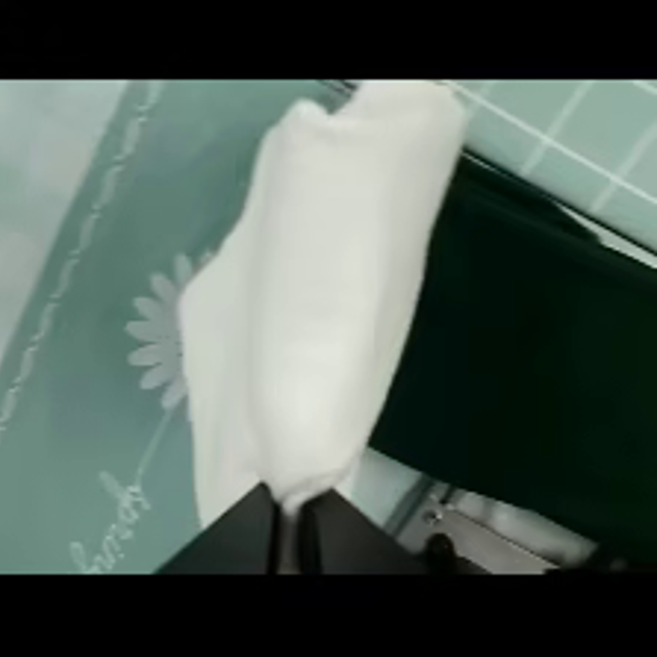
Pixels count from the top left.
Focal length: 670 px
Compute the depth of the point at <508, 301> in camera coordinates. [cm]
41 cm
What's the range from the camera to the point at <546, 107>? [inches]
17 in
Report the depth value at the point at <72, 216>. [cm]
49 cm
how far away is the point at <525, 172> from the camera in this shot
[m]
0.42 m
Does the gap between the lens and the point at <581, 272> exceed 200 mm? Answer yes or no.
yes
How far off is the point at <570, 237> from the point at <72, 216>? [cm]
34 cm
